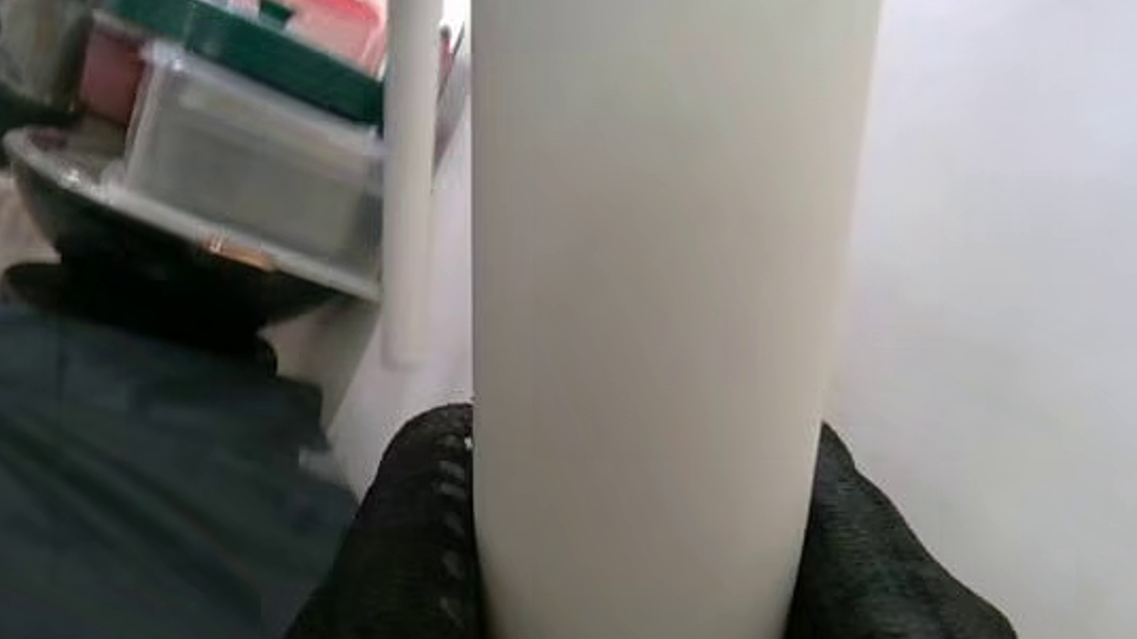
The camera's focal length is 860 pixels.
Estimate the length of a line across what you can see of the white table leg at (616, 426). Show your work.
Actual size ≈ 2.6 cm
Edges: (476, 426), (819, 426)
Size in the image = 819 - 476 = 343 px
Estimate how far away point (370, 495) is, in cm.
7.4
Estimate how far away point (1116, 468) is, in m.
0.275
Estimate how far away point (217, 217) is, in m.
0.811
